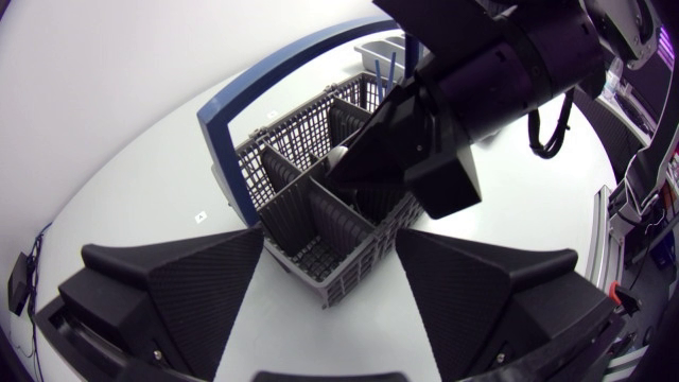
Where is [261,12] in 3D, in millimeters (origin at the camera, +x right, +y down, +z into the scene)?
(-190, -449, 544)

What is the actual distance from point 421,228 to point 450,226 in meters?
0.039

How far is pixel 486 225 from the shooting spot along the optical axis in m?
0.262

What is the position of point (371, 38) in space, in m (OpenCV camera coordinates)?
(0.134, -0.426, 0.671)

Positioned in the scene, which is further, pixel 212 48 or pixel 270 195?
pixel 212 48

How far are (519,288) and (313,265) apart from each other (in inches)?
9.21

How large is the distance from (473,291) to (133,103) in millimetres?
678

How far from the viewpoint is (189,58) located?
485 millimetres

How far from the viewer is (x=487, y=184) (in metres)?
0.302

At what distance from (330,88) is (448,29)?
7.32 inches

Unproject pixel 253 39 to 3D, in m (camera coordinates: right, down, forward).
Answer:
(-0.216, -0.377, 0.582)

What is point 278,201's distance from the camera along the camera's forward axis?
0.183 m

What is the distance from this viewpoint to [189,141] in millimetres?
423

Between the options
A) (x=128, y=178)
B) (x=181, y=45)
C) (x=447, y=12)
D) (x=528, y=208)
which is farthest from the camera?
(x=181, y=45)

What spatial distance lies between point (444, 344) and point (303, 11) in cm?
81.6

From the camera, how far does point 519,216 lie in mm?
260

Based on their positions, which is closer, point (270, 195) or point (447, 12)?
point (447, 12)

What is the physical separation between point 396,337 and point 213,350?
0.203 meters

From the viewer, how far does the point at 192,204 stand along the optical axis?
1.067 ft

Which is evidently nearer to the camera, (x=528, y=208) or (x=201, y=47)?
(x=528, y=208)

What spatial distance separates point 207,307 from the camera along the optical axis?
6.2cm

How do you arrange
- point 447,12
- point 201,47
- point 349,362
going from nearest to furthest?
point 447,12 < point 349,362 < point 201,47

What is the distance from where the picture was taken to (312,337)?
20.5cm
